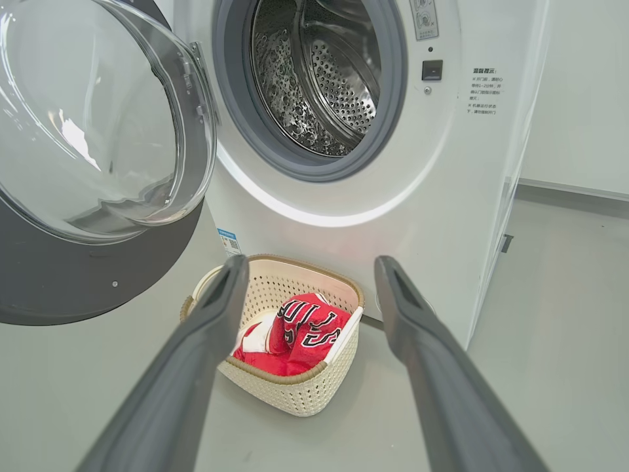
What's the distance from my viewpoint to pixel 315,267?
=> 55.2 cm
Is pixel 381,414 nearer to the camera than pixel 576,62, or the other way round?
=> Pixel 381,414
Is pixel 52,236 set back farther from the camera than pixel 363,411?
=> No
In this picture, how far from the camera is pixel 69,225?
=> 30.1 cm
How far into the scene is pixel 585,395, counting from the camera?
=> 42.9 cm
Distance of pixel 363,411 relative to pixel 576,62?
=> 78.6 cm
